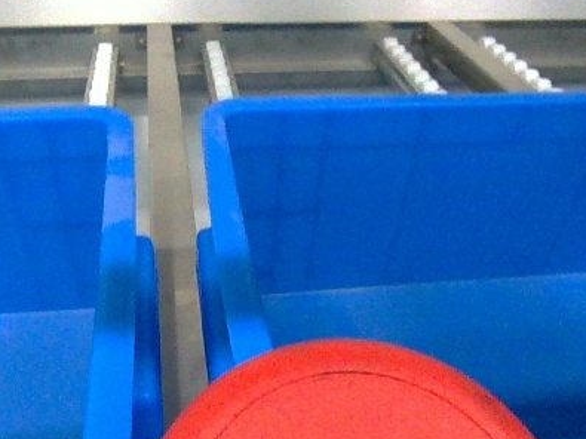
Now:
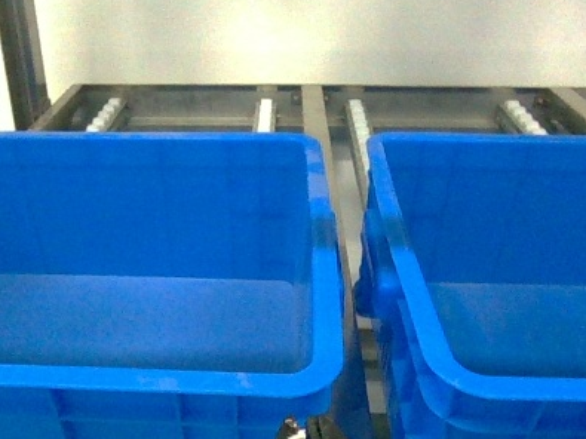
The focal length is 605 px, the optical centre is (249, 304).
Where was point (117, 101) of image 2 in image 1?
out of view
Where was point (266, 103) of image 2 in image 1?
[104, 48]
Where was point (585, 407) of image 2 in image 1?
out of view
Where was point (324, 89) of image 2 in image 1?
[174, 29]
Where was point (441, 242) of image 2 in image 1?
[317, 241]
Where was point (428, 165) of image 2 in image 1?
[291, 143]
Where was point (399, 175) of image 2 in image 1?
[254, 159]
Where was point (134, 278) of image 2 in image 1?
out of view
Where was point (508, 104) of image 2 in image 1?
[385, 42]
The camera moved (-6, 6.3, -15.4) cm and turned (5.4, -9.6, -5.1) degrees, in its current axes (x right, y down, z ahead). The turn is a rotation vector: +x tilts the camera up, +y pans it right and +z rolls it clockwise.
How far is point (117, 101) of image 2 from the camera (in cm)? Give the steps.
Match in image 1: out of view, so can't triangulate
Depth by eye ≈ 111.0 cm
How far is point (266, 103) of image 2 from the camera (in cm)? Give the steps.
Match in image 1: (104, 48)
Lens distortion: small
With the camera's turn undone = (104, 48) rotated by (-5.4, 9.6, 5.1) degrees = (230, 111)
Disparity in x = 230 - 266 = -36 px
Pixels from centre = 230 - 249 = -19 px
Depth = (focal length * move right - pixels from centre * move ahead) / disparity = (605 * (-6) - (-19) * (-15.4)) / (-36) = (-3630 - 292.6) / (-36) = -3922.6 / (-36) = 109.0 cm
